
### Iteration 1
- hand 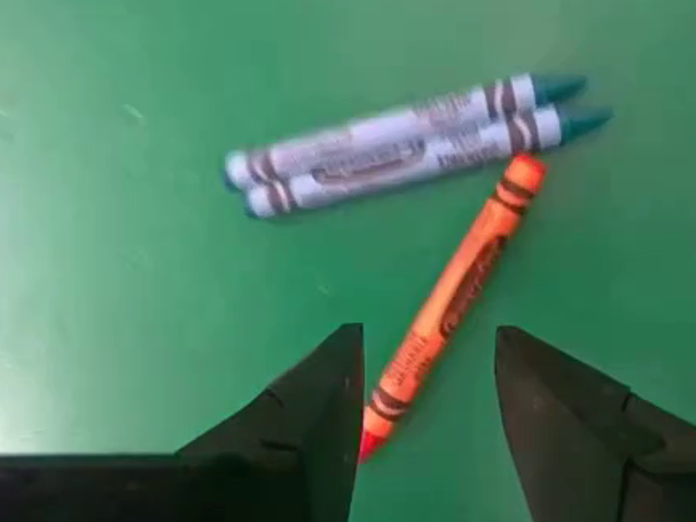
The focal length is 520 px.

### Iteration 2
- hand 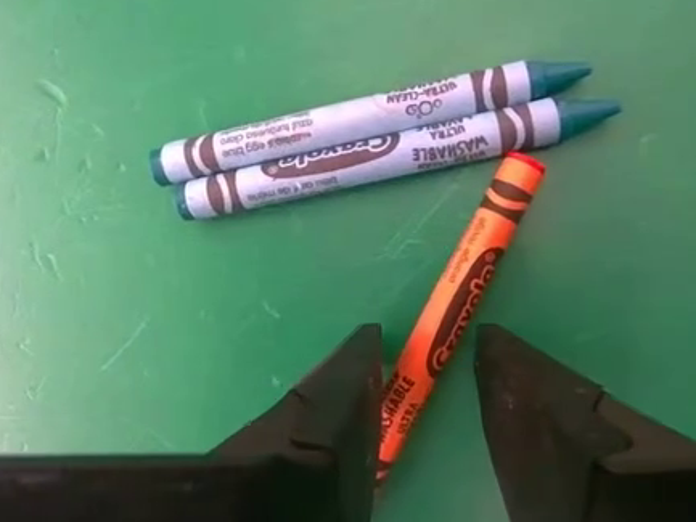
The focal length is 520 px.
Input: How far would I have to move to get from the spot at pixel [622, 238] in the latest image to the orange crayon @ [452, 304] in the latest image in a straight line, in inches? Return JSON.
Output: {"answer_in": 1.5}
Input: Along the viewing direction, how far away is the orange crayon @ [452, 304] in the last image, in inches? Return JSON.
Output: {"answer_in": 4.0}
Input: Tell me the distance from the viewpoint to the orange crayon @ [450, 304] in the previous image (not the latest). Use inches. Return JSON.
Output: {"answer_in": 4.9}
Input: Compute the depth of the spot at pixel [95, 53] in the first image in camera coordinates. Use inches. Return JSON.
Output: {"answer_in": 5.8}
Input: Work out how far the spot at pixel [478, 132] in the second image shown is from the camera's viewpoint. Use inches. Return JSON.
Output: {"answer_in": 3.9}
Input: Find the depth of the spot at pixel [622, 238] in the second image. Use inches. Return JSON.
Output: {"answer_in": 4.0}
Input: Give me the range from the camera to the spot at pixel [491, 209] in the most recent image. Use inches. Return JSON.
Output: {"answer_in": 3.9}
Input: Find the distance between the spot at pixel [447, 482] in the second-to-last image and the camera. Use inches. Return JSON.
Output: {"answer_in": 5.4}
